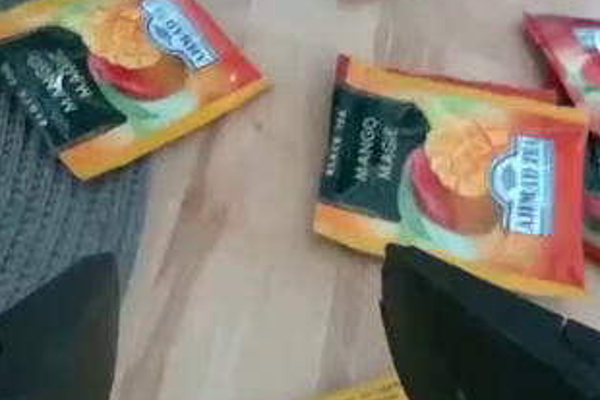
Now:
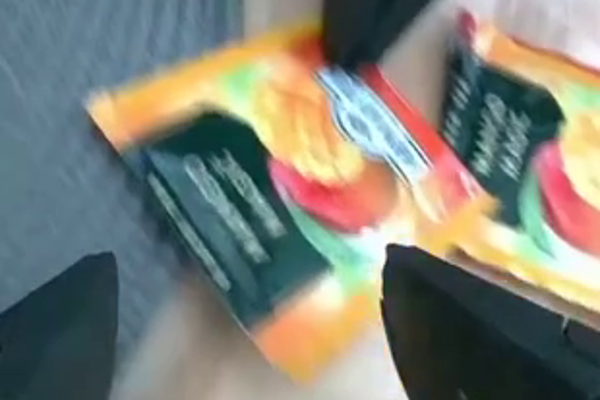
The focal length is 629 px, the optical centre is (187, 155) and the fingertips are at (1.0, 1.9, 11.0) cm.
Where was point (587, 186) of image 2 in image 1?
[452, 178]
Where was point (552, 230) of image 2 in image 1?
[425, 218]
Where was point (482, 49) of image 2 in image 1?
[358, 82]
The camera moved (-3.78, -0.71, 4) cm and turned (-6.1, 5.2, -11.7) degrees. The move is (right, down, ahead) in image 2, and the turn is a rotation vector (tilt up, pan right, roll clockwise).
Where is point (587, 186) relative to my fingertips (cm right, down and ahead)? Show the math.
Same point in image 1: (452, 178)
Lens distortion: small
With the camera's turn undone = (452, 178) rotated by (6.1, -5.2, 11.7) degrees = (384, 158)
Parallax in x = 384 - 587 = -203 px
Pixels from centre = 384 - 187 = 197 px
Depth = (focal length · move right - pixels from centre · move ahead) / parallax = (629 · (-3.78) - 197 · 4) / (-203) = (-2377.62 - 788) / (-203) = -3165.62 / (-203) = 15.6 cm
Right of the camera = (x - centre x) · depth / focal length = (587 - 187) · 15.6 / 629 = 9.9 cm
Down from the camera = (y - centre y) · depth / focal length = (186 - 155) · 15.6 / 629 = 0.8 cm
Offset = (right, down, depth) - fingertips = (9.9, 0.8, 15.6) - (1.0, 1.9, 11.0) = (8.9, -1.1, 4.6) cm
Is that point where the fingertips would close? no
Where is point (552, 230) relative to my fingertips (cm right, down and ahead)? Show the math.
Same point in image 1: (425, 218)
Lens distortion: small
With the camera's turn undone = (425, 218) rotated by (6.1, -5.2, 11.7) degrees = (350, 190)
Parallax in x = 350 - 552 = -202 px
Pixels from centre = 350 - 187 = 163 px
Depth = (focal length · move right - pixels from centre · move ahead) / parallax = (629 · (-3.78) - 163 · 4) / (-202) = (-2377.62 - 652) / (-202) = -3029.62 / (-202) = 15.0 cm
Right of the camera = (x - centre x) · depth / focal length = (552 - 187) · 15.0 / 629 = 8.7 cm
Down from the camera = (y - centre y) · depth / focal length = (230 - 155) · 15.0 / 629 = 1.8 cm
Offset = (right, down, depth) - fingertips = (8.7, 1.8, 15.0) - (1.0, 1.9, 11.0) = (7.7, -0.1, 4.0) cm
Is that point where the fingertips would close? no
